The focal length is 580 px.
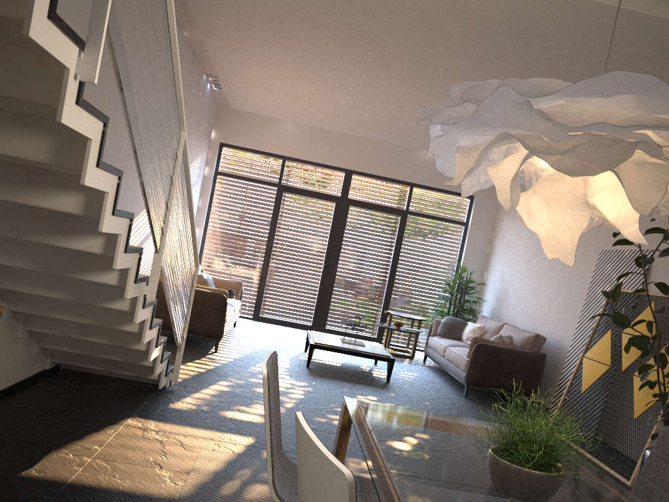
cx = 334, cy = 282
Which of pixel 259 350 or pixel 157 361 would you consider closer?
pixel 157 361

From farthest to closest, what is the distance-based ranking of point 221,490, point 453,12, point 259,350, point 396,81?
point 259,350 → point 396,81 → point 453,12 → point 221,490

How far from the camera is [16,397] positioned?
3.89m

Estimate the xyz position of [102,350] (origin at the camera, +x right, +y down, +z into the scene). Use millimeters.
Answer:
(-1708, 495, 4265)

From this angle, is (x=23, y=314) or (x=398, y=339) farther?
(x=398, y=339)

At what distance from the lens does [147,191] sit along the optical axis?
284 centimetres

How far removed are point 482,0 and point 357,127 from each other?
488 cm

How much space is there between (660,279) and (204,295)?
471cm

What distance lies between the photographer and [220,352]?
266 inches

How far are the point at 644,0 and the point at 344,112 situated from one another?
4.79 m

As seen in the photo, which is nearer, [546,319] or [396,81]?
[396,81]

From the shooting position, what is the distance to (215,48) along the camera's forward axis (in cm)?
661

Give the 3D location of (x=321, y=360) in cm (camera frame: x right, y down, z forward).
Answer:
(-17, 101, 753)

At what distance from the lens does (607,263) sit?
635 centimetres

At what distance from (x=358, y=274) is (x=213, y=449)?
22.5ft

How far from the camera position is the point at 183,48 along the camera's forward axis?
22.3 ft

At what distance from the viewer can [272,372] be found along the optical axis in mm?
2221

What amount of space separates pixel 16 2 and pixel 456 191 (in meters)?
9.20

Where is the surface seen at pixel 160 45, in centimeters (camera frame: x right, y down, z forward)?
(-78, -106, 258)

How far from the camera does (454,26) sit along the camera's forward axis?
4818 millimetres

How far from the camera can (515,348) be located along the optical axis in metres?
7.09

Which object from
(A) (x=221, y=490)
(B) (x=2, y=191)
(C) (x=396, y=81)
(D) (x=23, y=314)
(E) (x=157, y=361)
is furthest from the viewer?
(C) (x=396, y=81)

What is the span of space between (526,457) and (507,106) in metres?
1.05
